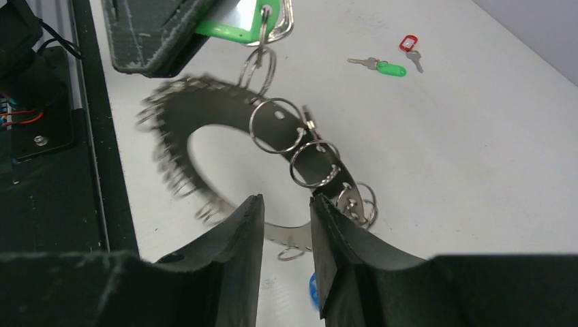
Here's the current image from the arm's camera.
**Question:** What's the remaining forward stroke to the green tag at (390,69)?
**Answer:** ~34 centimeters

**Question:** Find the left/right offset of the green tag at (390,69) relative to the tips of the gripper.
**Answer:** right: 16 centimeters

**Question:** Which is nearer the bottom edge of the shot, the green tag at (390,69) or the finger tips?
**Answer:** the finger tips

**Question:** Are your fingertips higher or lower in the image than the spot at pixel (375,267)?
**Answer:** higher

